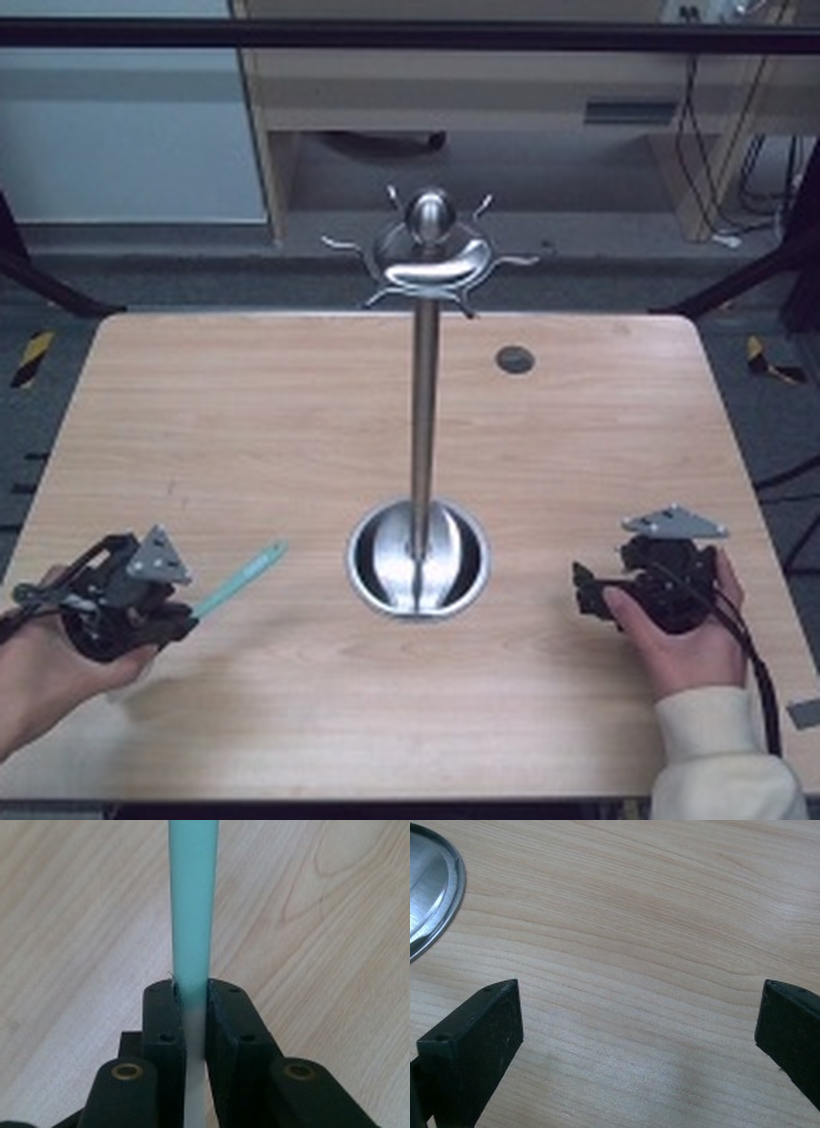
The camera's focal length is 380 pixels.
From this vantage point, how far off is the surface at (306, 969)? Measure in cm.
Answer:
17.6
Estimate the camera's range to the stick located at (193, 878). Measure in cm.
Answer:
8.3
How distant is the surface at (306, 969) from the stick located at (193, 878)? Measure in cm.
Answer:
10.6
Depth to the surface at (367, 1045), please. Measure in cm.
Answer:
17.0
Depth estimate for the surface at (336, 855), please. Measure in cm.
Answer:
18.6
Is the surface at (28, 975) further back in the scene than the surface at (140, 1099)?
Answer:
yes
